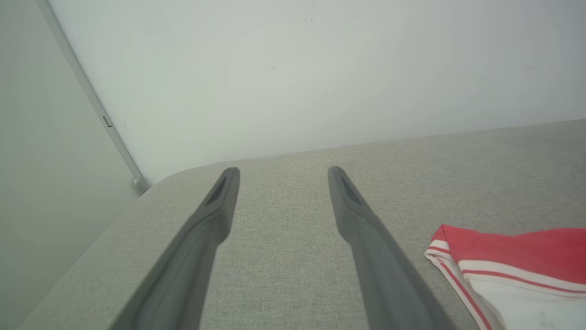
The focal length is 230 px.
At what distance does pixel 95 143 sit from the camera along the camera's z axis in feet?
2.160

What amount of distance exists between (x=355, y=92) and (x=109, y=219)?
32.58 inches

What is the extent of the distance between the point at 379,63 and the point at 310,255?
0.503 metres

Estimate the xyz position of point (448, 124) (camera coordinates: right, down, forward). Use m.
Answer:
(0.430, -0.093, 0.615)

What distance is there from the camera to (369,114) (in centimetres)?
62.1

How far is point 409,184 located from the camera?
1.020 feet

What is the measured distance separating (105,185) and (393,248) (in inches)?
34.33

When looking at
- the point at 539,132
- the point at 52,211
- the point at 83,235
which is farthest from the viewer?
the point at 83,235

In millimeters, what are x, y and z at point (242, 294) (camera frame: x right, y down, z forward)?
(-49, 134, 217)

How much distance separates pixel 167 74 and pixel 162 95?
68 millimetres

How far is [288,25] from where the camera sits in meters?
0.536

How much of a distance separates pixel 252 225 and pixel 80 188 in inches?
24.51

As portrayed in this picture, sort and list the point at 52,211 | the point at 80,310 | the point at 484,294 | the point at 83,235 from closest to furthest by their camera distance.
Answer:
the point at 484,294 < the point at 80,310 < the point at 52,211 < the point at 83,235

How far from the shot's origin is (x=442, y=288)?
18.8cm

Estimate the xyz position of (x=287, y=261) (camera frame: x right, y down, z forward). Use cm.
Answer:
(-0.7, 11.1, 23.9)

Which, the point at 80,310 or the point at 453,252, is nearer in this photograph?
the point at 453,252

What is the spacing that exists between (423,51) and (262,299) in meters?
0.613

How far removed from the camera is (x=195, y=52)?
23.02 inches

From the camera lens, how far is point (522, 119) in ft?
1.939

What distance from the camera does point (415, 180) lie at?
31.6 cm

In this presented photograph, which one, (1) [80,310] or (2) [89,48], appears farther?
(2) [89,48]

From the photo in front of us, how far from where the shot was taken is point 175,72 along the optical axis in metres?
0.617

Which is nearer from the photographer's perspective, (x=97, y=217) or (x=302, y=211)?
(x=302, y=211)
